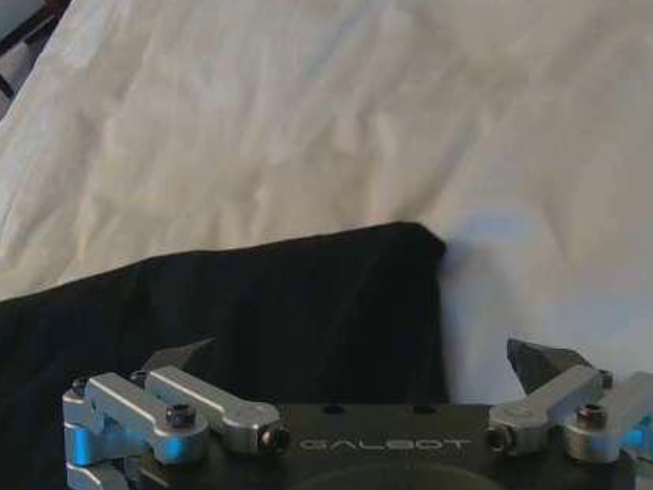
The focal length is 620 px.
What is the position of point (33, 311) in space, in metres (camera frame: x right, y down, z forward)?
(-0.197, 0.045, 0.419)

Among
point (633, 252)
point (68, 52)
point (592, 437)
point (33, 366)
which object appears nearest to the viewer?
point (592, 437)

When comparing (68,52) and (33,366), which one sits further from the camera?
(68,52)

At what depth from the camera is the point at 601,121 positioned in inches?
9.91

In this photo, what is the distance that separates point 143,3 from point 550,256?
2.051 ft

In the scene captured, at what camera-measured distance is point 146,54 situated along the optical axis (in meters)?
0.614

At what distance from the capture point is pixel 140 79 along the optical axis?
590mm

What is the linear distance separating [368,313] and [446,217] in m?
0.065

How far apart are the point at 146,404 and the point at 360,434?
4.8 cm

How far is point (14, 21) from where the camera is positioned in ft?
10.718

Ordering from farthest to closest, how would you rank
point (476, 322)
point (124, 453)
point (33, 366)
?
1. point (33, 366)
2. point (476, 322)
3. point (124, 453)

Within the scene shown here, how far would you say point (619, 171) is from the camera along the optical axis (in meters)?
0.236

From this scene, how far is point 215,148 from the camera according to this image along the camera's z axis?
1.532 ft

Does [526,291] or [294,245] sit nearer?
[526,291]

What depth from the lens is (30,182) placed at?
583mm

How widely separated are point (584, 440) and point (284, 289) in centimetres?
17.3

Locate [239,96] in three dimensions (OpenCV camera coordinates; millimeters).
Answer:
(-68, -115, 473)

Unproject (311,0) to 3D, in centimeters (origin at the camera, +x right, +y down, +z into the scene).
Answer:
(-1.1, -18.7, 46.2)

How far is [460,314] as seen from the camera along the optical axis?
25.2 centimetres

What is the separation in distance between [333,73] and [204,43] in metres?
0.184

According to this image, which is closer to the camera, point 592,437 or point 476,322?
point 592,437

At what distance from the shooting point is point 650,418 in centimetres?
14.8

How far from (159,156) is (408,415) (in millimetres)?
420
